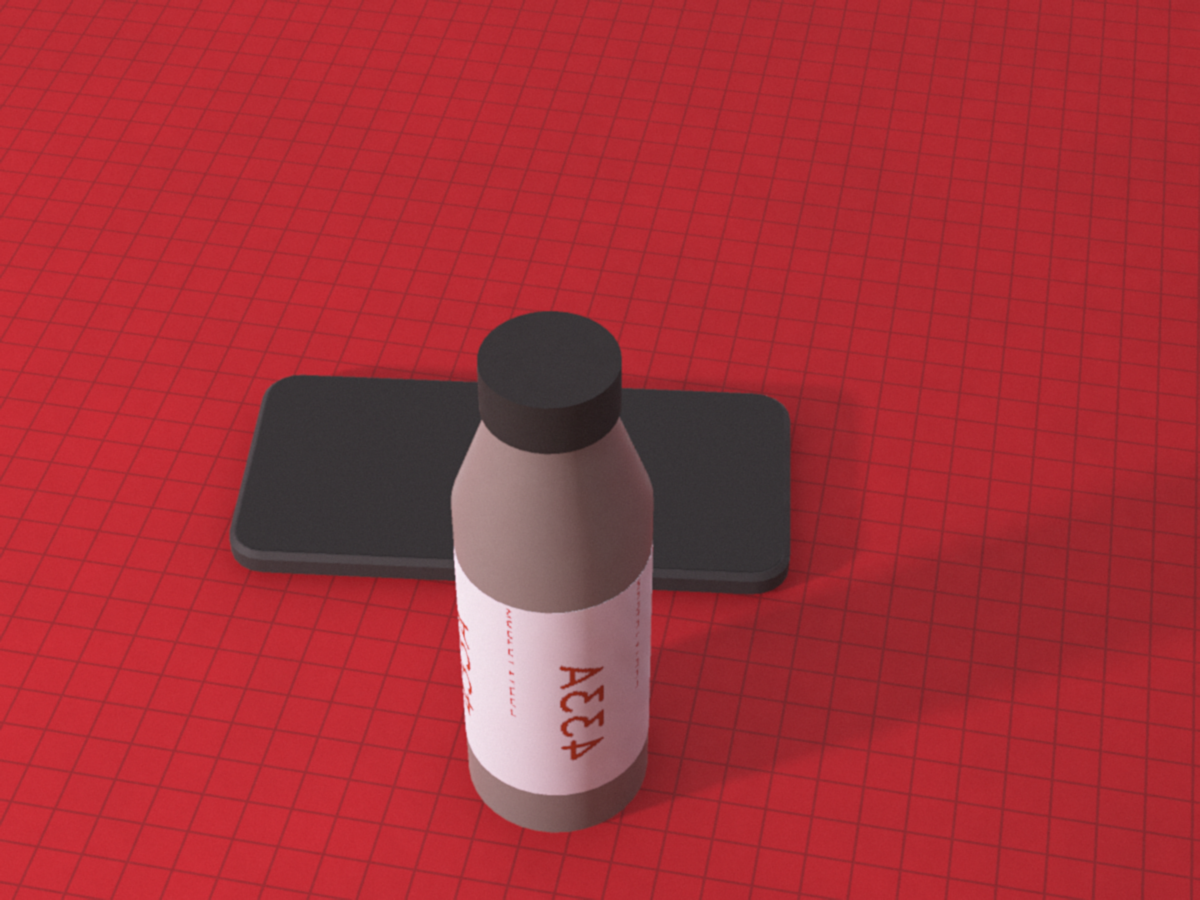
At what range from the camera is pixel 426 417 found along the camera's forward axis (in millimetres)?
627

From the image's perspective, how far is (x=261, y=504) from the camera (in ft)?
1.977

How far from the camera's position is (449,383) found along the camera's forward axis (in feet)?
2.090

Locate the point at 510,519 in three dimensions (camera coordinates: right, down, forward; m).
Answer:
(-0.019, 0.015, 0.467)

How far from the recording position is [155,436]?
63.3cm

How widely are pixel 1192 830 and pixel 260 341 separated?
0.302 meters

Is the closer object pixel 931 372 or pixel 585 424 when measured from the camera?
pixel 585 424

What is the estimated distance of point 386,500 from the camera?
60.4 centimetres

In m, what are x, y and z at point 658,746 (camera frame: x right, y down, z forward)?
(0.015, 0.074, 0.554)

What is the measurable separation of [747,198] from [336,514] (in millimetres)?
190

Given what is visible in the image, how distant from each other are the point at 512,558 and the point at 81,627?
0.537 ft

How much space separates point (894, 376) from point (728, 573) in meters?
0.101

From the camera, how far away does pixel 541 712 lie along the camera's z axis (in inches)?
19.82

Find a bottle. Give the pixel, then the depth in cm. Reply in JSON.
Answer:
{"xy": [554, 578], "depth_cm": 47.2}

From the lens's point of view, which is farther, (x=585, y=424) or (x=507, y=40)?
(x=507, y=40)

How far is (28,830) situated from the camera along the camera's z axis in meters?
0.536

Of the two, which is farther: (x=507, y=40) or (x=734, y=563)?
(x=507, y=40)

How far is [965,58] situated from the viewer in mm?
768
